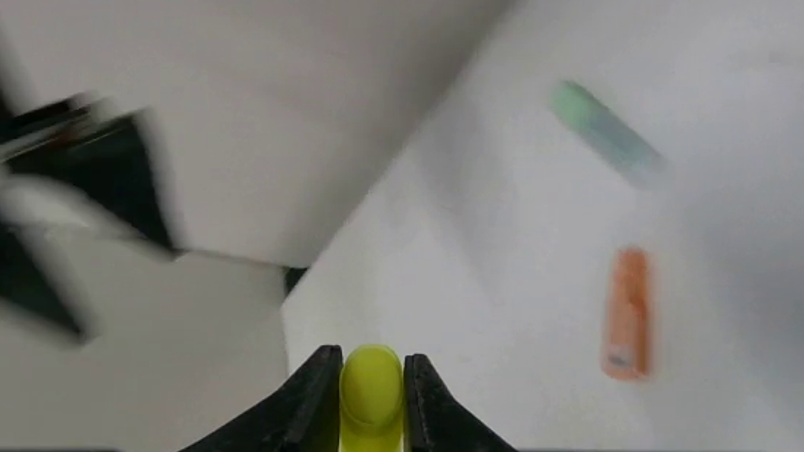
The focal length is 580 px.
### Let me know the length of the orange marker at <626, 351>. (in centimeters) Just the number.
8.6

### Estimate the camera's range to the orange marker at <626, 351>. (in centimeters) Just the number.
36.0

### How far should the jaws open to grab the orange marker at <626, 351> in centimeters? Just the number.
2.5

